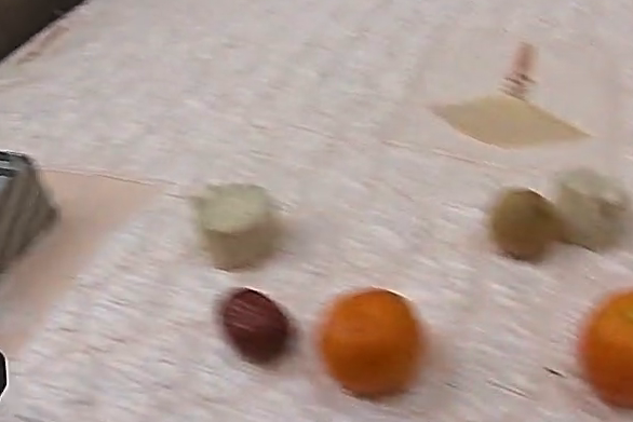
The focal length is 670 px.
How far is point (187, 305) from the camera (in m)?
0.246
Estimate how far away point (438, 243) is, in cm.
24.7
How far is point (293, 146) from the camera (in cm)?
30.9
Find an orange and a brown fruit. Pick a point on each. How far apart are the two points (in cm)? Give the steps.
Orange: at (632, 349), depth ≈ 17.0 cm
Brown fruit: at (254, 318), depth ≈ 21.6 cm
Gap across the image ≈ 10.8 cm
Depth gap = 21.6 - 17.0 = 4.6 cm
Straight-line distance = sqrt(gap across the image^2 + depth gap^2) = sqrt(10.8^2 + 4.6^2) = 11.7 cm
